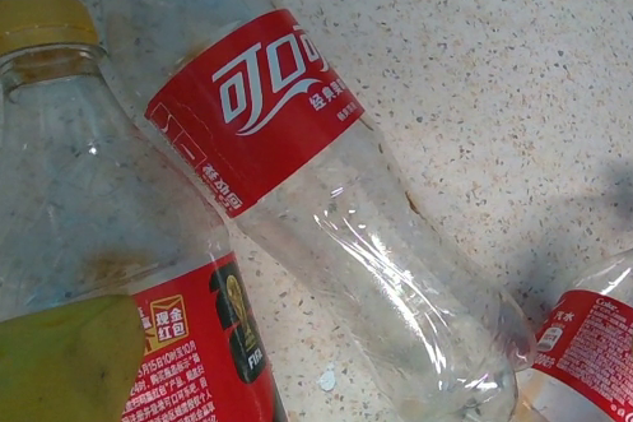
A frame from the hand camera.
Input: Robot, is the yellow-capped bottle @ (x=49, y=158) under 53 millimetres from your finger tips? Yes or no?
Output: no
